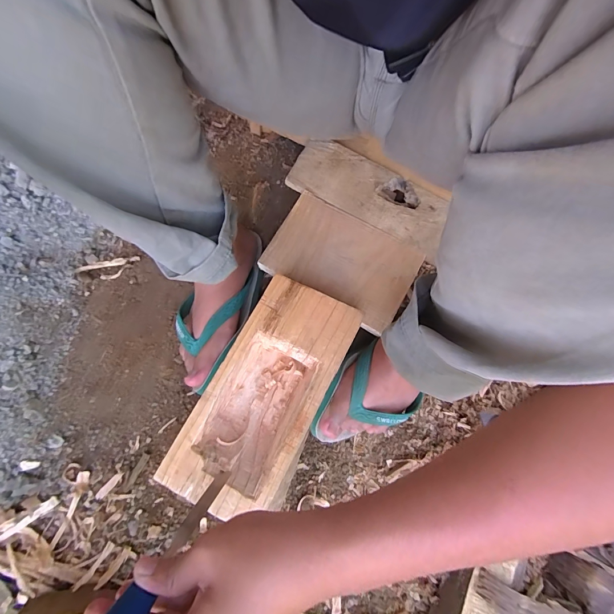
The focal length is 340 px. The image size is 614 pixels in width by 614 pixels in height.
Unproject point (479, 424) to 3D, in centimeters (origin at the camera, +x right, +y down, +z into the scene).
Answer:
(21.7, 14.9, 42.6)

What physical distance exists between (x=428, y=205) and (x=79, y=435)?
0.560 m

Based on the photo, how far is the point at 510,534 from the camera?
0.567 feet

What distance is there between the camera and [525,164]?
0.348ft

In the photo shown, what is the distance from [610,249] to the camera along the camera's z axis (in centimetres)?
9.1

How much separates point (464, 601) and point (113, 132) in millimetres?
525

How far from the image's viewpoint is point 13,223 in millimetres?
488

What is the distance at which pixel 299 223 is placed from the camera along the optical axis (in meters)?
0.460

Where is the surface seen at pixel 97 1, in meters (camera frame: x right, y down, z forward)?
(-0.096, -0.140, 0.154)

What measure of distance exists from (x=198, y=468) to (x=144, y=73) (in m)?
0.338

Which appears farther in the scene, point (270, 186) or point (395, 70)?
point (270, 186)

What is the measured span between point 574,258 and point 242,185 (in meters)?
0.530

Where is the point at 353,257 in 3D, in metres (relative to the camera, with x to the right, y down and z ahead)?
(0.062, -0.066, 0.452)

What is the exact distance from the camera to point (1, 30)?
0.143 meters

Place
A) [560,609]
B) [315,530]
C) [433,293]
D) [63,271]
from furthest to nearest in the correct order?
[63,271], [560,609], [433,293], [315,530]

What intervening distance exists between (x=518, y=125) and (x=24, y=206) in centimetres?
62.1

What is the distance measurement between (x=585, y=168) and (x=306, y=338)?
0.315 meters

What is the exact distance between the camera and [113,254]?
0.505 m

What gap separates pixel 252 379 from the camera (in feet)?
1.338

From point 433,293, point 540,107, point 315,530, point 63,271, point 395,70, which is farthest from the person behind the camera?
point 63,271

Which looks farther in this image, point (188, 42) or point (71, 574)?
point (71, 574)

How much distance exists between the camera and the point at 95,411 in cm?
44.0

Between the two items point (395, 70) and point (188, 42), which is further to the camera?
point (395, 70)
